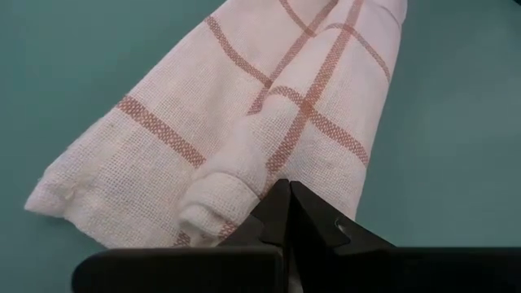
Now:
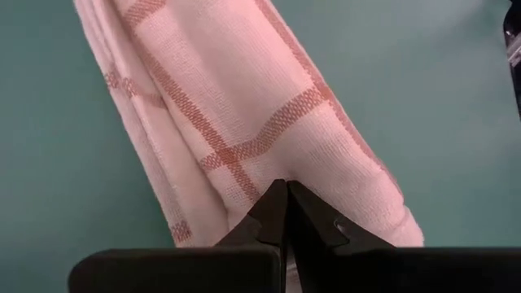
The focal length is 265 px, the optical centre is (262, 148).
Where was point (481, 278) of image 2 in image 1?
on the gripper
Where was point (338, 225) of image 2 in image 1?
on the gripper
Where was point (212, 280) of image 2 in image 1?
on the gripper
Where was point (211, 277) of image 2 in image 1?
on the gripper
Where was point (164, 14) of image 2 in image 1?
out of view
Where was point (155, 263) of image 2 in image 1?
on the gripper
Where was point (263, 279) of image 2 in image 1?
on the gripper
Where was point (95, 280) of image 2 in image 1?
on the gripper
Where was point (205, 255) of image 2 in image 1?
on the gripper
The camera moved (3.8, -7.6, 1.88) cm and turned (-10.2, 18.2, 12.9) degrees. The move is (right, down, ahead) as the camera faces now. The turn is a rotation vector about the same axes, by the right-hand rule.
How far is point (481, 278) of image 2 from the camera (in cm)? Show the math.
Match in image 1: it moves with the camera, so can't triangulate
Depth by eye: about 3.6 cm
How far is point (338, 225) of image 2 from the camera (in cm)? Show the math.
Match in image 1: it moves with the camera, so can't triangulate
Depth by eye: about 6.9 cm
